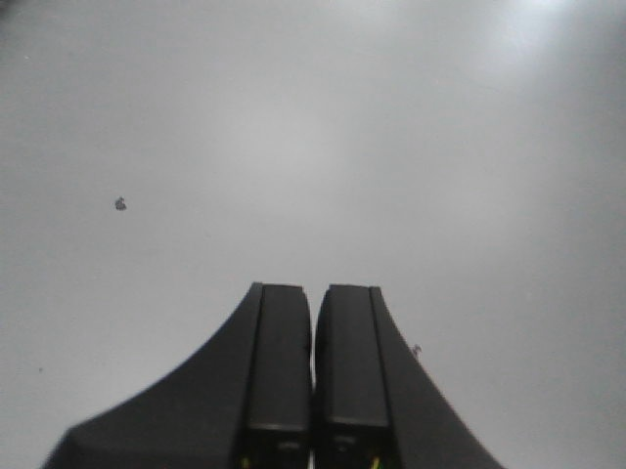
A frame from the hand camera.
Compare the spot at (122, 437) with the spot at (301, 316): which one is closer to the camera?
The closer one is the spot at (122, 437).
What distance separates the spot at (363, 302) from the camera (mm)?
Depth: 102 millimeters.
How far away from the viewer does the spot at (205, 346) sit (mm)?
It's roughly 86 millimeters from the lens.
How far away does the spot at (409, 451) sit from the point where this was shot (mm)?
Looks like 63 millimeters.
